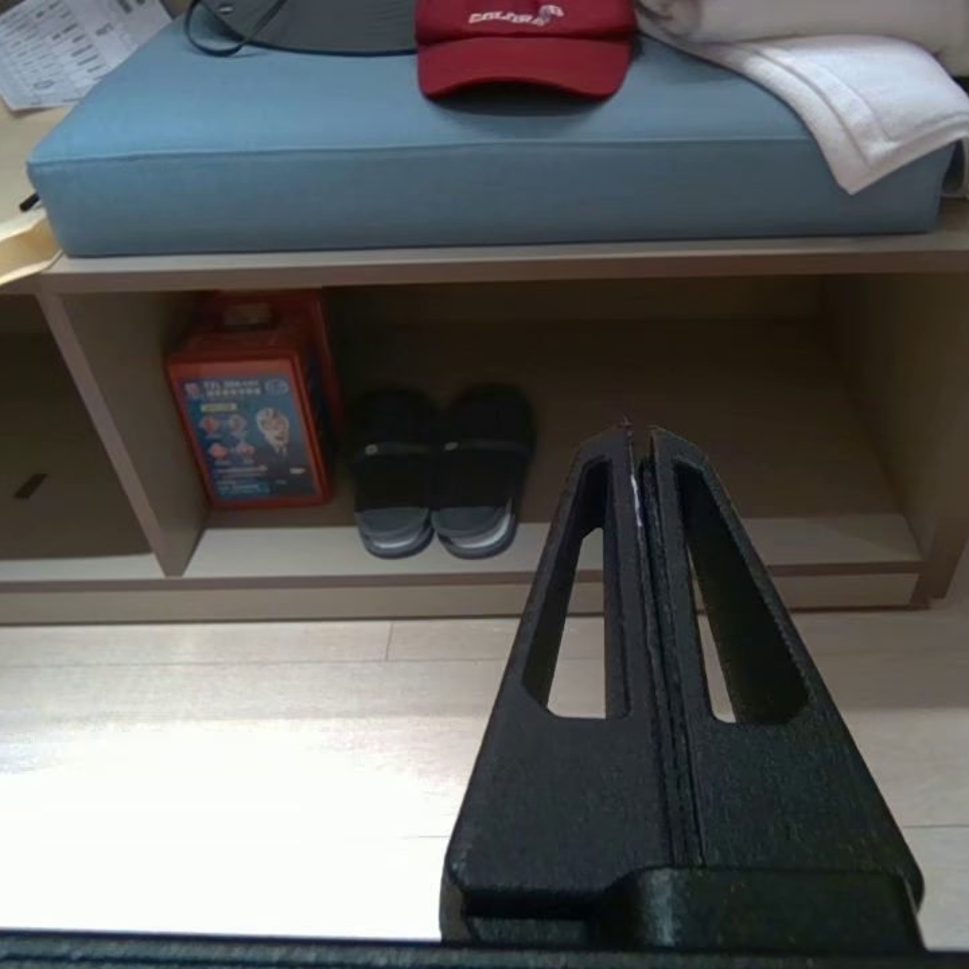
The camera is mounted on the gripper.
Please work out how wide the slipper at [489, 419] is. Give it in m. Tell me briefly.

0.103 metres

How much distance lies between the blue-grey cushion at [263, 150] and the slipper at [489, 419], point to point (m)? Tell me briefly.

That's roughly 0.457 metres.

In this picture, how far from the camera is the slipper at [489, 419] (m)? Tell me briefly.

Maybe 1.060 metres.

